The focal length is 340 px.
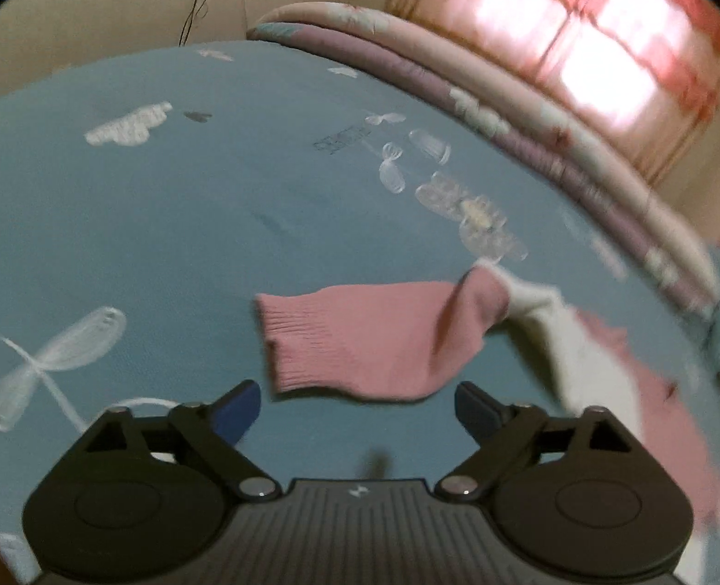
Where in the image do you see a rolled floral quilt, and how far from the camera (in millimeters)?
[537,131], 763 millimeters

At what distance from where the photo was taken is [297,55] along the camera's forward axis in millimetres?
734

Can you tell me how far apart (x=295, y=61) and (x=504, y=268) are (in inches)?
26.90

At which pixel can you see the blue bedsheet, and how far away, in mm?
(187, 234), 242 mm

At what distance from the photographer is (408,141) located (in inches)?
21.17

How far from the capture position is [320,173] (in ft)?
1.199

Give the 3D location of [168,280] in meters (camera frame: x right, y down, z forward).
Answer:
(-0.132, -0.009, 0.211)

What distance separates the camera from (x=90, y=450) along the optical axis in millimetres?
61

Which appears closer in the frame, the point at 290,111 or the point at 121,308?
the point at 121,308

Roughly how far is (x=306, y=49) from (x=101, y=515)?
1077mm

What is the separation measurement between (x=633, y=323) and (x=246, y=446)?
67.4 cm

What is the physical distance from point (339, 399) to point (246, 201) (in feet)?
0.633

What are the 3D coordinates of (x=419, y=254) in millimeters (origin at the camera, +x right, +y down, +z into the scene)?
(59, -38, 338)

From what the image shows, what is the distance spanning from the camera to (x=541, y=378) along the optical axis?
289 millimetres

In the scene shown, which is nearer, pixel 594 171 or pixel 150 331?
pixel 150 331

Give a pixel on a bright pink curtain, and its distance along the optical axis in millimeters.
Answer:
[592, 54], 1407 millimeters

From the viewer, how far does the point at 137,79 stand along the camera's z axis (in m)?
0.390

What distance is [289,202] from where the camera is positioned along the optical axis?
1.022 ft

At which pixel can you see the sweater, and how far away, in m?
[600, 376], 0.325 m

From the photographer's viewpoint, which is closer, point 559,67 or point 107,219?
point 107,219

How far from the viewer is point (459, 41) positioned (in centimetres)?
176.4
